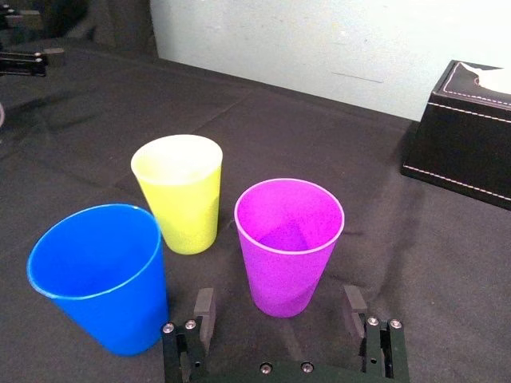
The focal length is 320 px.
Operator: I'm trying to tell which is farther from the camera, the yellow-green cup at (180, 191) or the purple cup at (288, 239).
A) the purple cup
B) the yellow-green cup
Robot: A
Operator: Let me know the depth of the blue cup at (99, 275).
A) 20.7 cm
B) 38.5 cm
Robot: A
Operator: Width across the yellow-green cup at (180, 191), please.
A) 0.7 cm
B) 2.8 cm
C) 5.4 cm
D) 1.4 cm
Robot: C
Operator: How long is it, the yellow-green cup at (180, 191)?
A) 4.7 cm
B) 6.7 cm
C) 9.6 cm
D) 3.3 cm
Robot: C
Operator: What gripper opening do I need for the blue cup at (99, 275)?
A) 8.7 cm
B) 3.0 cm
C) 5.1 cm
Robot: A
